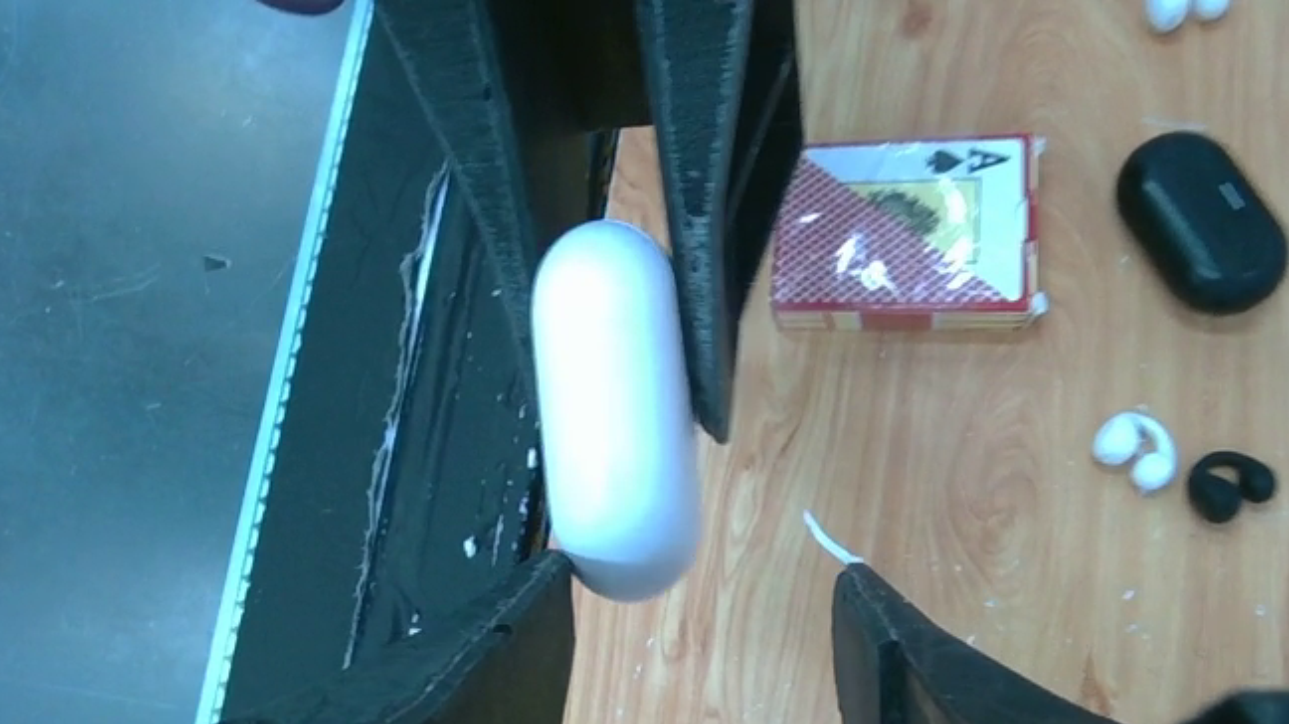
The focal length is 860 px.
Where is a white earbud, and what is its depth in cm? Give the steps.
Location: (1126, 426)
Opposite edges: (1104, 425), (1174, 474)
Size in the image = √((1174 − 1104)² + (474 − 425)²) = 85 px
Actual size ≈ 2.8 cm
Distance from the camera = focal length × actual size ÷ size in the image = 860 × 2.8 ÷ 85 = 28.3 cm
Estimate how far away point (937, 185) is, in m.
0.299
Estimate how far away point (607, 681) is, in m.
0.318
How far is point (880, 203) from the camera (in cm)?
30.2
